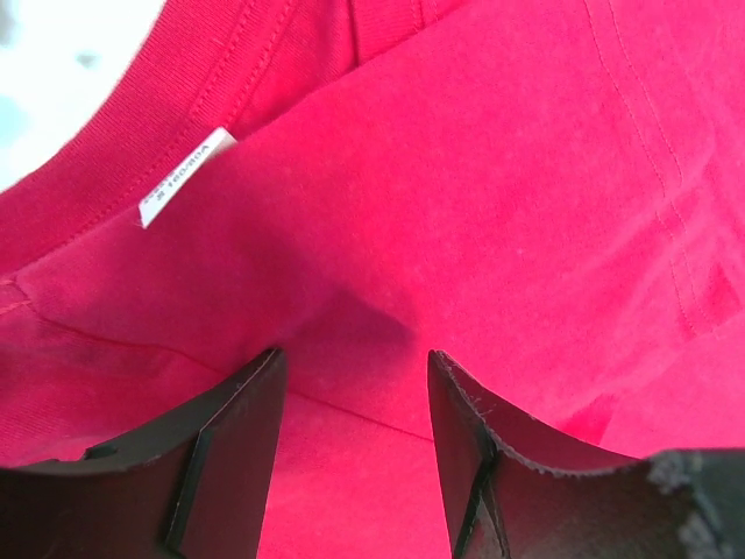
Using camera axes x right, y down, z forward, what displacement in m would take the gripper's fingertips to the white size label?
(-0.035, -0.063, -0.027)
